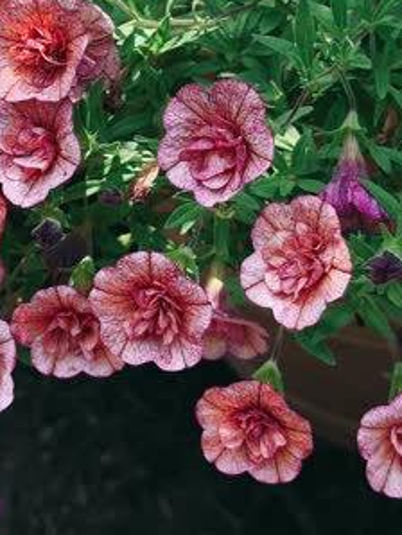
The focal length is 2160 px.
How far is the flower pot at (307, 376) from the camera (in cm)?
78.2
